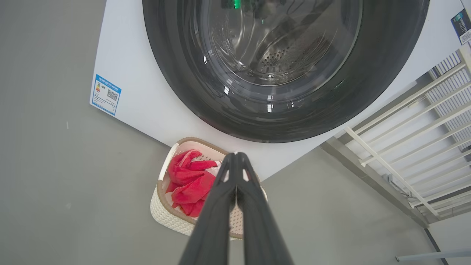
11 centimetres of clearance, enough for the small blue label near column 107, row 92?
yes

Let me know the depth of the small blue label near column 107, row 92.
about 49.2 centimetres

